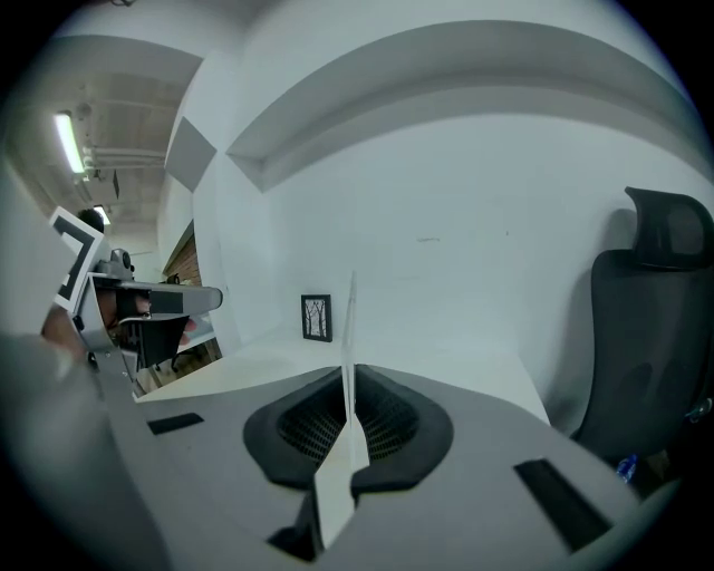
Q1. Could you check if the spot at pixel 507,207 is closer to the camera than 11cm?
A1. No.

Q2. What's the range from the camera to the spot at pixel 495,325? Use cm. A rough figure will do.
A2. 32cm.

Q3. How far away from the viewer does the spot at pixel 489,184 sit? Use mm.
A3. 275mm.

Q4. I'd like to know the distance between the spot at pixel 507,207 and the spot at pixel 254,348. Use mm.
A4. 797mm.

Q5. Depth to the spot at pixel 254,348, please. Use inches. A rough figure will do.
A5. 20in.

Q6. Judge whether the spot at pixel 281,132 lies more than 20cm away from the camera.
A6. Yes.

